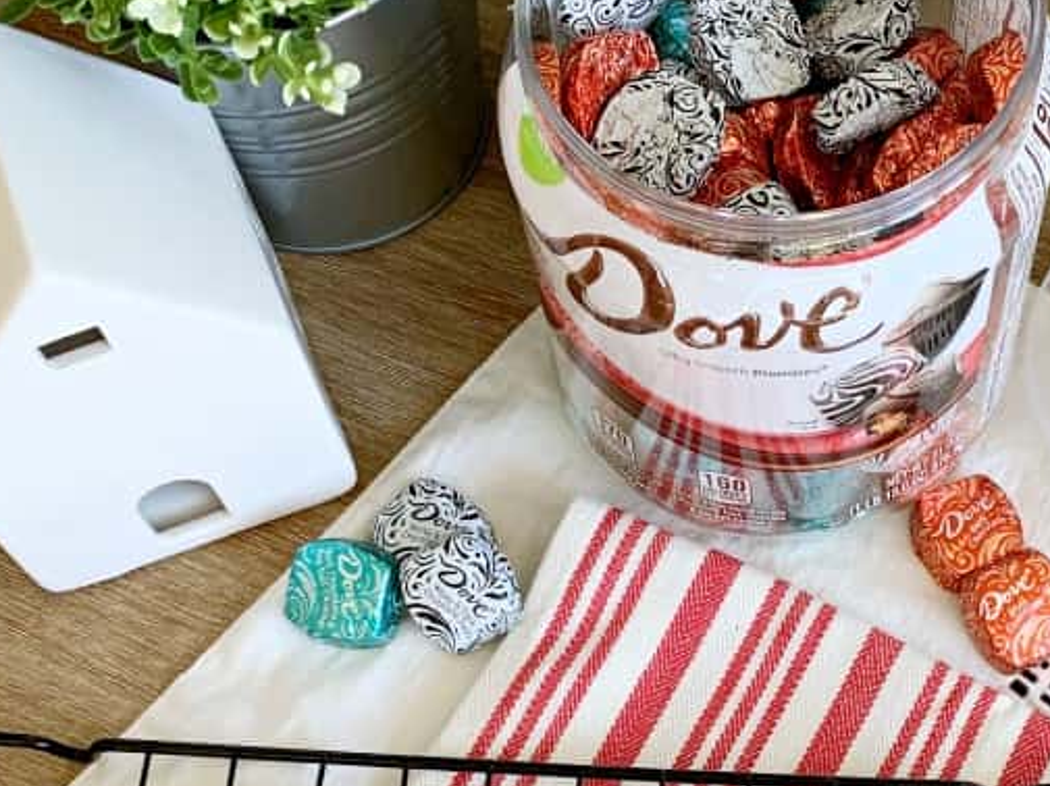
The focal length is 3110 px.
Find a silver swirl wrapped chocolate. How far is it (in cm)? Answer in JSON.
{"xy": [662, 129], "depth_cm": 66.0}
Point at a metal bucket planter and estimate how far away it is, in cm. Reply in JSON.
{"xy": [377, 125], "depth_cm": 73.0}
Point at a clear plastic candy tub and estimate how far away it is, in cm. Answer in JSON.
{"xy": [801, 294], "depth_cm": 64.0}
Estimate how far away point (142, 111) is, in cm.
69.7
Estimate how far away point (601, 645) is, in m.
0.73
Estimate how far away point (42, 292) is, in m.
0.65
